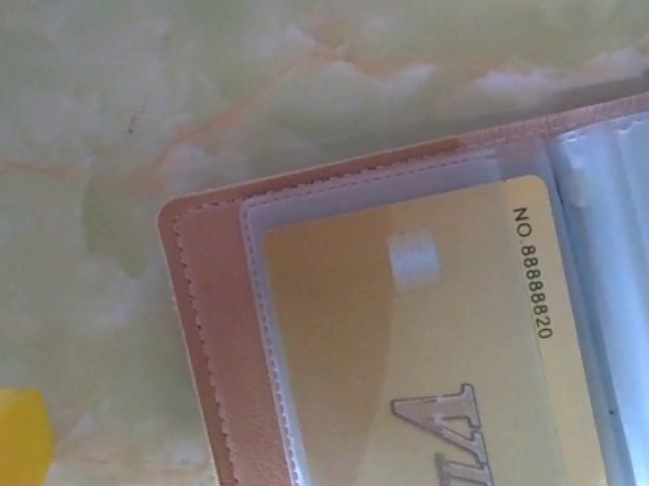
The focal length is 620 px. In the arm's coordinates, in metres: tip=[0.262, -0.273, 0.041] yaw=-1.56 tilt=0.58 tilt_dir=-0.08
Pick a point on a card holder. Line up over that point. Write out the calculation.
Card holder: at (314, 276)
Going straight down, the gripper lands at: (348, 353)
Offset right in the picture ≈ -0.006 m
Offset up in the picture ≈ 0.015 m
Picture right, in the arm's axes = (cos(yaw), sin(yaw)) = (cos(-1.56), sin(-1.56)) = (0.011, -1.000)
Picture up, in the arm's axes = (-sin(yaw), cos(yaw)) = (1.000, 0.011)
Move = offset right × picture right + offset up × picture up = -0.006 × (0.011, -1.000) + 0.015 × (1.000, 0.011) = (0.015, 0.006) m
Goal = tip + move = (0.262, -0.273) + (0.015, 0.006) = (0.277, -0.267) m
Length of the move = √(0.015² + 0.006²) = 0.016 m
Lined up before moving (within 0.02 m)? 0.016 < 0.02, so yes
